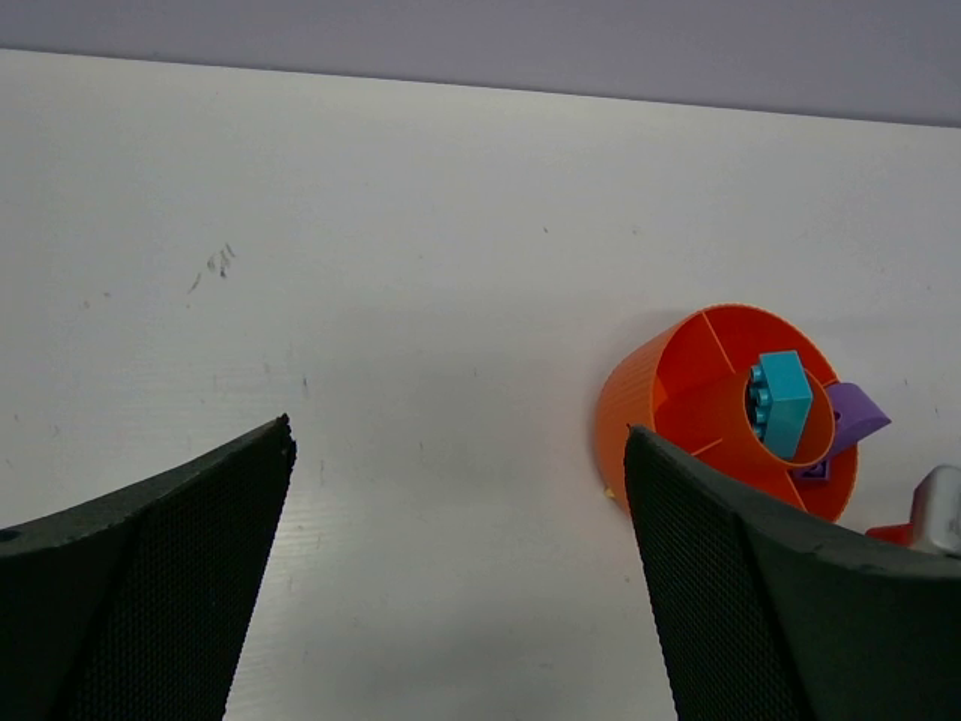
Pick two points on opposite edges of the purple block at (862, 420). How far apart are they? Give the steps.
Physical span ≈ 3.1 cm
Edge pixels: (837, 421), (890, 420)
Span in the image = √((890 − 837)² + (421 − 420)²) = 53 px
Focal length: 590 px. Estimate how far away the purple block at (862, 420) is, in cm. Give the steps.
Distance = focal length × physical span ÷ span in the image = 590 × 3.1 ÷ 53 = 34.5 cm
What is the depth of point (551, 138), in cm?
50.7
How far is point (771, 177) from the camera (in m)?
0.560
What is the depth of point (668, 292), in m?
0.482
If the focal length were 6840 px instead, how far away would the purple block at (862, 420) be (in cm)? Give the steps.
Distance = focal length × physical span ÷ span in the image = 6840 × 3.1 ÷ 53 = 400.1 cm
